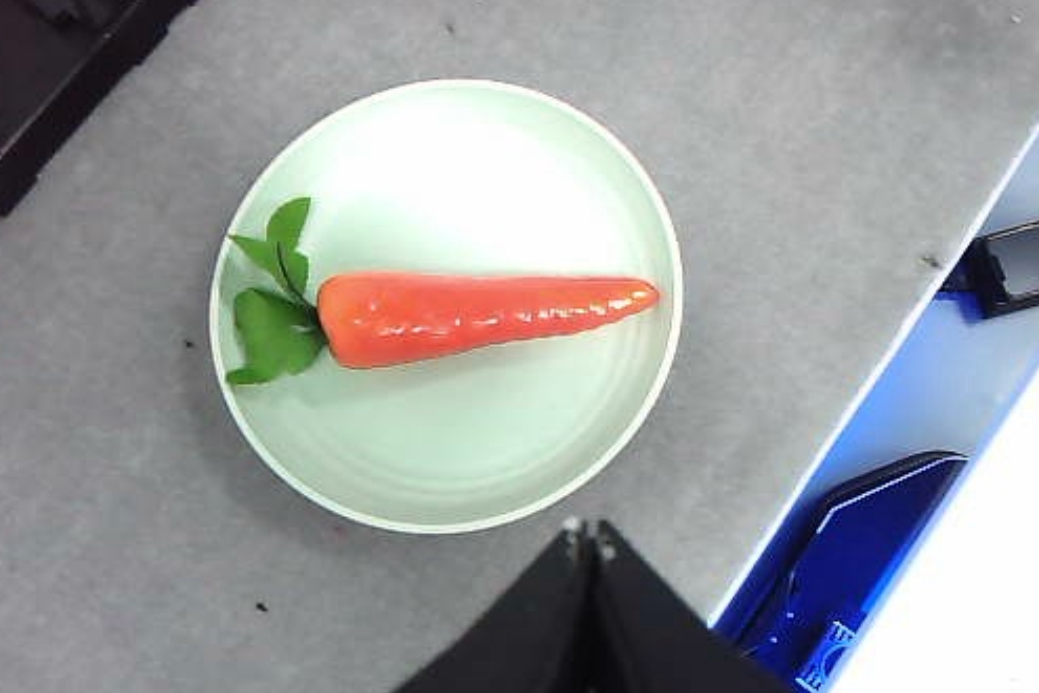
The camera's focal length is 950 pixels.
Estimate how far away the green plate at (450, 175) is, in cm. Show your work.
Real span ≈ 19.9 cm
Edge pixels: (446, 80), (446, 532)
Apparent span = 532 - 80 = 452 px
Distance from the camera = focal length × real span / apparent span = 950 × 19.9 / 452 = 41.8 cm
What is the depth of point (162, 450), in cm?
41.9
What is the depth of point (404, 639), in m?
0.391
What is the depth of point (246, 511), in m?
0.409
